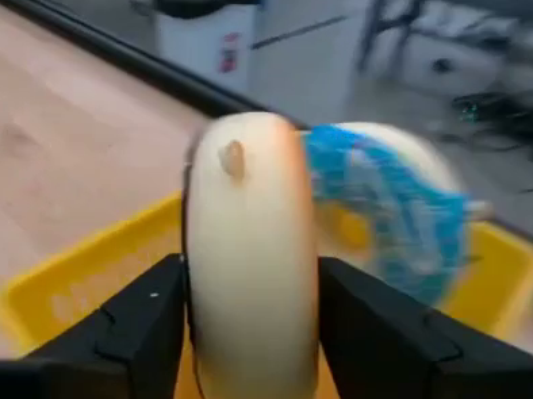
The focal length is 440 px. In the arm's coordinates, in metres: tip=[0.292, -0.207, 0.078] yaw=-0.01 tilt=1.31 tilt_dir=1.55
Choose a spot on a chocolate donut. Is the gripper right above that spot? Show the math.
Chocolate donut: pixel (250, 261)
Where the gripper would land: (247, 270)
Gap right in the image ≈ -0.002 m
Gap up in the image ≈ -0.015 m (measured parallel to the ground, though from here the point appears above the landing spot)
Image right, in the arm's axes = (cos(yaw), sin(yaw)) = (cos(-0.01), sin(-0.01)) = (1.000, -0.010)
Image up, in the arm's axes = (-sin(yaw), cos(yaw)) = (0.010, 1.000)
Move = gap right · image right + gap up · image up = -0.002 · (1.000, -0.010) + (-0.015) · (0.010, 1.000) = (-0.002, -0.015) m
Goal = tip + move = (0.292, -0.207) + (-0.002, -0.015) = (0.290, -0.222) m
Distance to move = √((-0.002)² + (-0.015)²) = 0.015 m
Lined up (within 0.02 m)? 0.015 < 0.02, so yes
